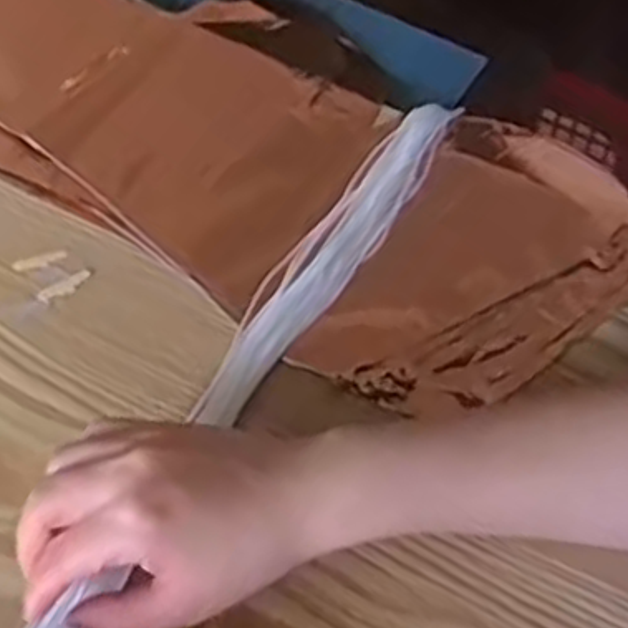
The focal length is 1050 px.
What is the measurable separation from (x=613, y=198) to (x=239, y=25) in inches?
9.70

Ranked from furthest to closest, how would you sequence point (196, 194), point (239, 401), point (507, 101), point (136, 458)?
1. point (507, 101)
2. point (196, 194)
3. point (239, 401)
4. point (136, 458)

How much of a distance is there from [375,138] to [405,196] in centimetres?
4.3

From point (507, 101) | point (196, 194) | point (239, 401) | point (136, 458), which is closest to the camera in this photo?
point (136, 458)

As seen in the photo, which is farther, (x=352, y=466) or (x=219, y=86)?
(x=219, y=86)

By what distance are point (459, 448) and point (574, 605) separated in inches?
3.46

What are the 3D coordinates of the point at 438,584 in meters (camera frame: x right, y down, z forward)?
(0.053, 0.114, 0.457)

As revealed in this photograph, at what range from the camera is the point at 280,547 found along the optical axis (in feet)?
1.310

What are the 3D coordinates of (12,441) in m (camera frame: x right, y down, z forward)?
(-0.137, 0.058, 0.480)

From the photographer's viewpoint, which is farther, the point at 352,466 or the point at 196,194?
the point at 196,194

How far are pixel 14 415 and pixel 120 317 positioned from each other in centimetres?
6.9

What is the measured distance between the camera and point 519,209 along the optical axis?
586 mm

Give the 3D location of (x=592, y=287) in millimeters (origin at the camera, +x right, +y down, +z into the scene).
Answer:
(143, -14, 548)

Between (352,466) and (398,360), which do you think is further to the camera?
(398,360)

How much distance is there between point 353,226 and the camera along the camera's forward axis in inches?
21.50

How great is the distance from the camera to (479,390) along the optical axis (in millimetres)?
507

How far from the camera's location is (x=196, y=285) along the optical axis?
529 millimetres

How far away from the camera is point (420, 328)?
52.5 centimetres

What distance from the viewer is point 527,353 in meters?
0.522

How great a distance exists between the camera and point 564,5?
2.171 metres

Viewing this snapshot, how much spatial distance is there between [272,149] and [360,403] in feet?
0.530

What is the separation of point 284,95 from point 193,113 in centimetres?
5.8

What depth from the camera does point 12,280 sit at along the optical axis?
0.526 meters
